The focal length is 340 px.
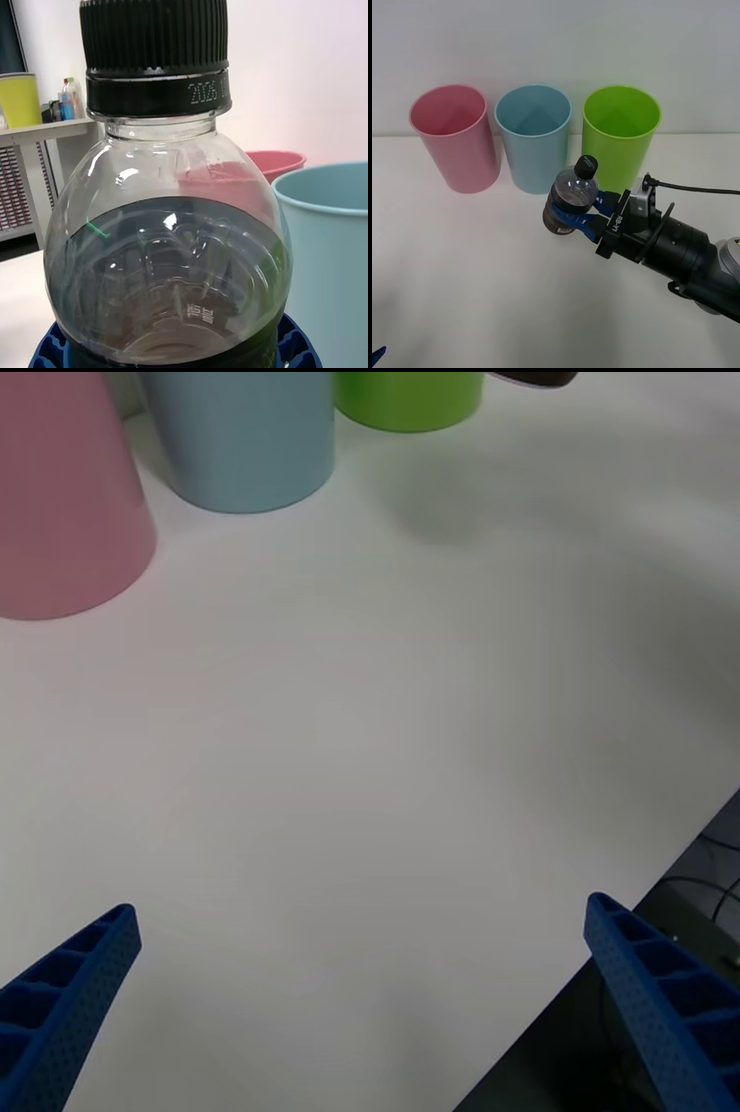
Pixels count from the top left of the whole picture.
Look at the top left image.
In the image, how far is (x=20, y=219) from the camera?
324.2 cm

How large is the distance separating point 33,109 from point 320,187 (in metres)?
1.557

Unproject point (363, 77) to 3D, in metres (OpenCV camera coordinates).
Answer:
(0.222, -0.132, 0.427)

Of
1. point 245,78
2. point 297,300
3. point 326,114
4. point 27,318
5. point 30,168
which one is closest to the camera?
point 297,300

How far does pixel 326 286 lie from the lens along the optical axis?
0.795 feet

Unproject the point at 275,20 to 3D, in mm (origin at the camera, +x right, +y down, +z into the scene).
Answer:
(139, -249, 528)

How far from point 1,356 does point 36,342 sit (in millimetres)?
48

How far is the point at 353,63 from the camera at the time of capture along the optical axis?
1.425ft

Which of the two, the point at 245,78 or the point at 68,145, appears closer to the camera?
the point at 245,78

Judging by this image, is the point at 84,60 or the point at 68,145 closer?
the point at 84,60

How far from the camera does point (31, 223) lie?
3.302 m

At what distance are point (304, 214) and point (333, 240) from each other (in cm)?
2.6

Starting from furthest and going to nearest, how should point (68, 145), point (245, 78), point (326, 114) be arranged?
1. point (68, 145)
2. point (245, 78)
3. point (326, 114)

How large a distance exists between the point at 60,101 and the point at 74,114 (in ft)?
0.307

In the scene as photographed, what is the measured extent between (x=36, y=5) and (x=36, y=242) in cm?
206.4

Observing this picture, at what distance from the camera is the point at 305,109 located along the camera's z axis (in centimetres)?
51.4

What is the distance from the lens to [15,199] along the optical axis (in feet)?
10.484

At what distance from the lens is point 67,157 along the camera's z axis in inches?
88.69

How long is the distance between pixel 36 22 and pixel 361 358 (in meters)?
2.593

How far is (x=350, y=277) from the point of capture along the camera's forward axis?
0.744 ft

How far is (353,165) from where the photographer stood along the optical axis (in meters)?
0.349

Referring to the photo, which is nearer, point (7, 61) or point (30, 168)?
point (30, 168)

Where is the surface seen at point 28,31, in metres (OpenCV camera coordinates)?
(-1.207, -1.179, 2.605)
